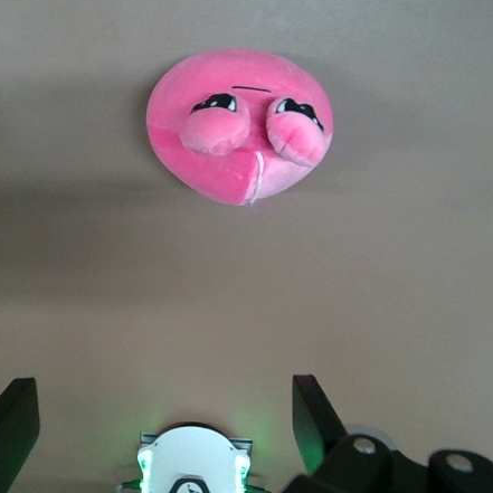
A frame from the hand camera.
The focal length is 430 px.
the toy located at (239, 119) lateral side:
right
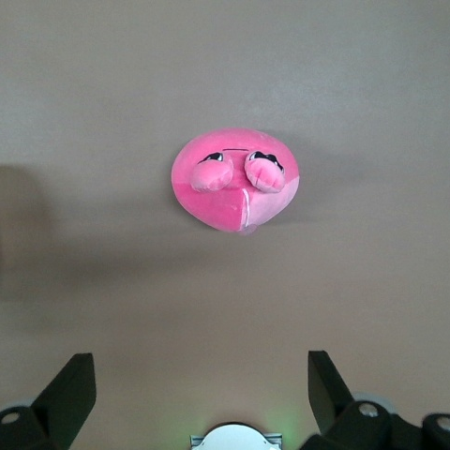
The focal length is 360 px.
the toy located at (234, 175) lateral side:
right
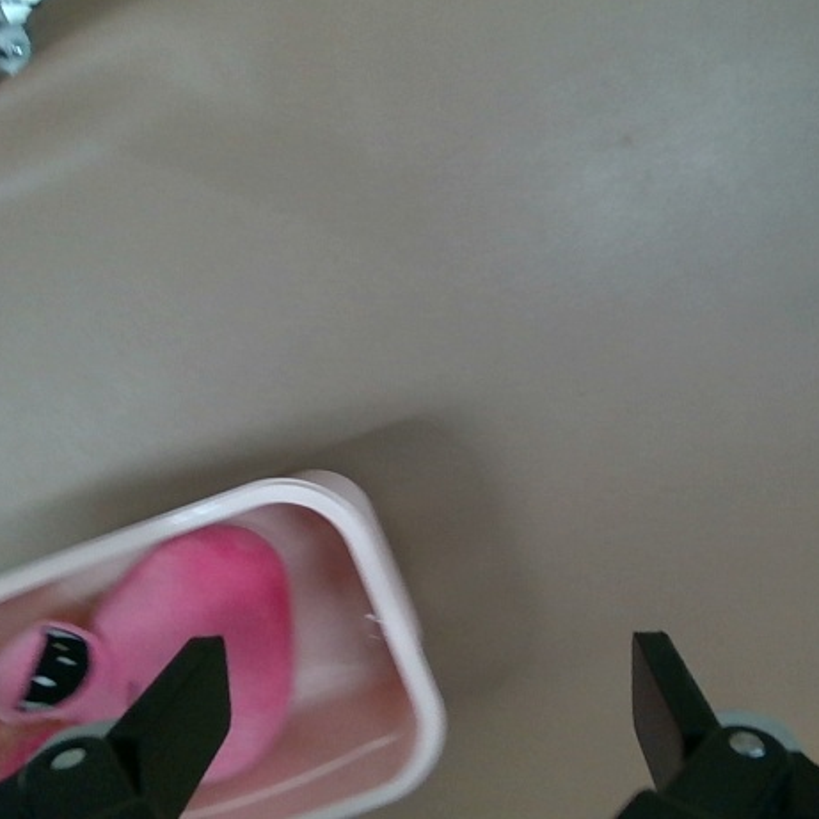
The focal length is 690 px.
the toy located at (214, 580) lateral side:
left
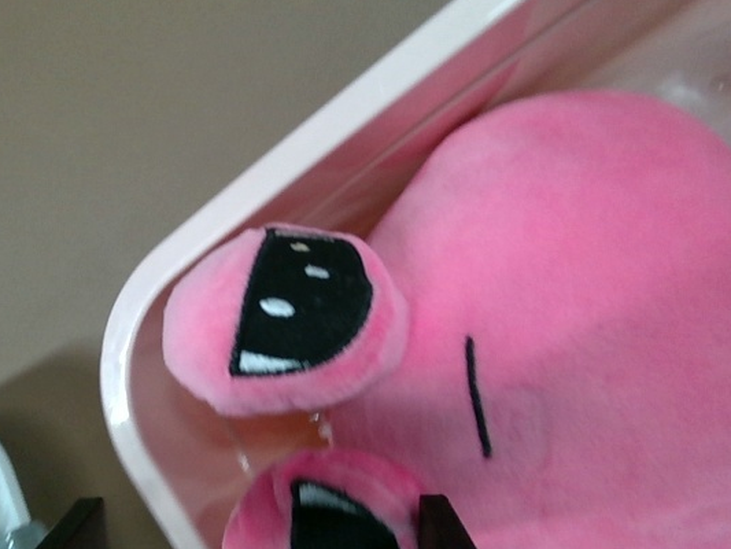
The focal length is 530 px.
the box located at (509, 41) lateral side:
right
